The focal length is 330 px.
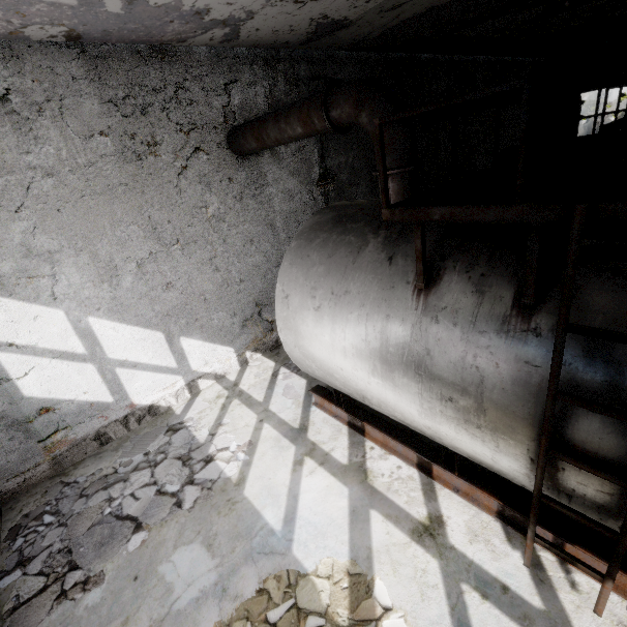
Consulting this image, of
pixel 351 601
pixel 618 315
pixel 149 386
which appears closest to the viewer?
pixel 618 315

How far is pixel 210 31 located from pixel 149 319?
5.55m

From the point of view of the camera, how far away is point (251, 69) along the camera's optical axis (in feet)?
24.2

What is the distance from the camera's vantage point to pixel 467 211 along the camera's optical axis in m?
2.53

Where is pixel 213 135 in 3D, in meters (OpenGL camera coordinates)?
(-2.12, 3.81, -7.13)

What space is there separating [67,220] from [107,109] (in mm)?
2075

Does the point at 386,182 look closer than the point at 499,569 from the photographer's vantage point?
Yes

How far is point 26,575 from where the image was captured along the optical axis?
15.6 ft

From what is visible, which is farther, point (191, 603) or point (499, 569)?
point (191, 603)

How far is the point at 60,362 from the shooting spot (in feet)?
20.3

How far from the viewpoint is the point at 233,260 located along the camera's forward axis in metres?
8.01

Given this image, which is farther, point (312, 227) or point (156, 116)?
point (156, 116)

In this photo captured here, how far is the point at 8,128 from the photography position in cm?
517

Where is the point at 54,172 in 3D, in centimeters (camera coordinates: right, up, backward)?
(-431, 235, -561)

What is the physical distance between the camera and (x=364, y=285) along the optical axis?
4228mm

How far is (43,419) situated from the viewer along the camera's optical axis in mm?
6202

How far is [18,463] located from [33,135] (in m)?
5.68

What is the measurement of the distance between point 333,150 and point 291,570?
939 centimetres

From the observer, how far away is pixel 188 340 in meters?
7.70

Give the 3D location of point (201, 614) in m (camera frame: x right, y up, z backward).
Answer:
(-1.33, -3.56, -3.91)

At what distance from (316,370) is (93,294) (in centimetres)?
445

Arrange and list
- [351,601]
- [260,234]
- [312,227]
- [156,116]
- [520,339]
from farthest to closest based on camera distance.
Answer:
[260,234] > [156,116] > [312,227] > [351,601] > [520,339]

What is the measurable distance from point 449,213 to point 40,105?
6539 mm
